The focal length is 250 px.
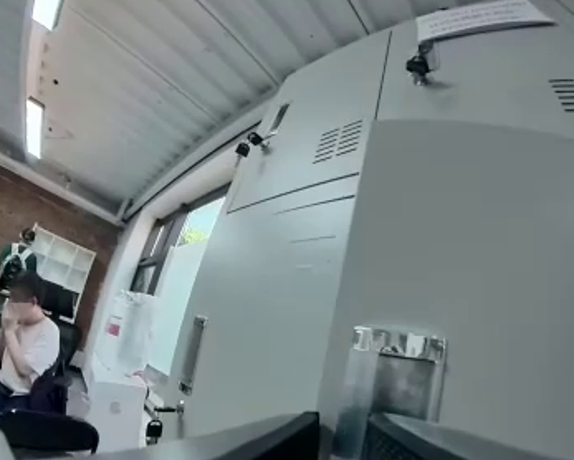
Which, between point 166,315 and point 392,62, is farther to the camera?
point 166,315

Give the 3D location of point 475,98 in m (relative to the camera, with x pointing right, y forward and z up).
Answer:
(0.185, 0.212, 0.152)

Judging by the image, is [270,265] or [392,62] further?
[392,62]

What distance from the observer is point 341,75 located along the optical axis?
438mm

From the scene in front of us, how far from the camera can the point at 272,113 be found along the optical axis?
549mm

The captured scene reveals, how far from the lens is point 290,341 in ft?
0.704

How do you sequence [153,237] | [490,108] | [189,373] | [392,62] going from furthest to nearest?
[153,237] → [392,62] → [189,373] → [490,108]

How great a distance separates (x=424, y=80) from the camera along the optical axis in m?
0.271

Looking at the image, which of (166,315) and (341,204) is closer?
(341,204)

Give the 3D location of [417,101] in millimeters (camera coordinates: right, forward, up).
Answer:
(144, 266, 160)

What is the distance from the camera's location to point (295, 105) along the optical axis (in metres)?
0.493

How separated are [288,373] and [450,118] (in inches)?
11.70

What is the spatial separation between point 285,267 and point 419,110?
0.234 metres

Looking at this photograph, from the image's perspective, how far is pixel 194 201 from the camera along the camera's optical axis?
305.0cm

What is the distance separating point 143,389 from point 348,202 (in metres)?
1.430

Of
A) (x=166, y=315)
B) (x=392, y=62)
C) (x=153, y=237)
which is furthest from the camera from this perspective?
(x=153, y=237)

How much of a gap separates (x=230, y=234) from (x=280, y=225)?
11.1 cm

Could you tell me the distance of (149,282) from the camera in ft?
9.980

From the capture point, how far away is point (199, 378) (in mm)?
281

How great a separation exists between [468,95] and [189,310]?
46.2 centimetres

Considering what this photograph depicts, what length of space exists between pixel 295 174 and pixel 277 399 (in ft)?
0.909

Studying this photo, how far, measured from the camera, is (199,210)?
9.707ft

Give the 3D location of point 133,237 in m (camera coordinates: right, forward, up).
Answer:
(-2.229, 3.535, -0.026)
